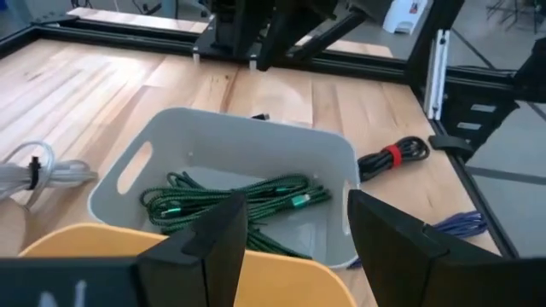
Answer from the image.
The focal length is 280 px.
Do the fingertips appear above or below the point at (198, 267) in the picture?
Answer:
above
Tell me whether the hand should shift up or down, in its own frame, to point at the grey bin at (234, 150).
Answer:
down
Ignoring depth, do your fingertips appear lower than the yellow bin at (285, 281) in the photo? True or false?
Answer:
false
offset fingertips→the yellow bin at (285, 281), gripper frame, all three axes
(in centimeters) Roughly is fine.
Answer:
left: 0, down: 9, forward: 5
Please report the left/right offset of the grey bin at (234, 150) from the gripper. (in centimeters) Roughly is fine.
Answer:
left: 6
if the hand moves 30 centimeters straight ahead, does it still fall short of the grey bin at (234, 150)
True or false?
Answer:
false
